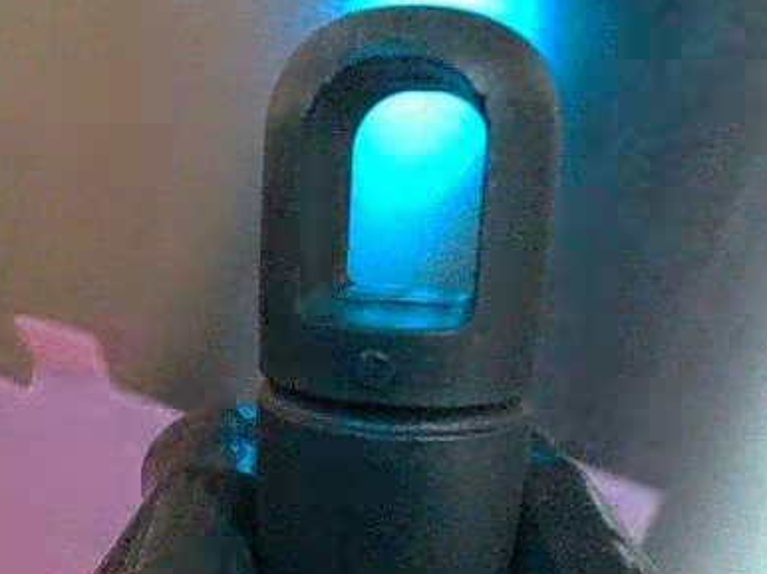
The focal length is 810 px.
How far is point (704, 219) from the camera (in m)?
0.254
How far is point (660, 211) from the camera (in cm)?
25.6
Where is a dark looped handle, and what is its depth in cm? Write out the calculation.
Position in the image: (336, 348)
Endpoints: (399, 407), (418, 8)
Span in the image = √((418 − 399)² + (407 − 8)²) = 399 px
Real span ≈ 3.0 cm
Distance from the camera = focal length × real span ÷ span in the image = 810 × 3.0 ÷ 399 = 6.1 cm
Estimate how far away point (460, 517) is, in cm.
6.3
